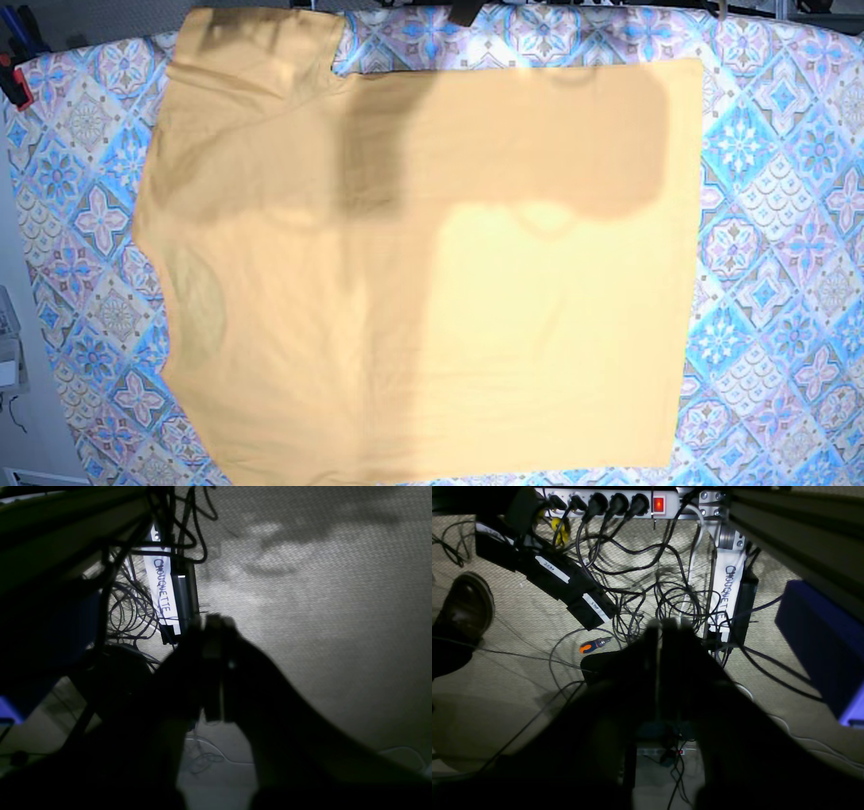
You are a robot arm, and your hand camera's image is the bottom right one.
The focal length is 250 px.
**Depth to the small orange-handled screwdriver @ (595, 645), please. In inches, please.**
about 33.1 inches

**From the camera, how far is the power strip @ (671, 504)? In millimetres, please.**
about 507 millimetres

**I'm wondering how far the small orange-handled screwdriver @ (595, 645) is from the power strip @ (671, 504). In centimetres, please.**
about 49.5 centimetres

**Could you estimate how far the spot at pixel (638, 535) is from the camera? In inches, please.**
about 25.8 inches

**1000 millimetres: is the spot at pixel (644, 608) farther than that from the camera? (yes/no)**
no

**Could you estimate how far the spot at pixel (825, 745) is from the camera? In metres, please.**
about 1.073 metres

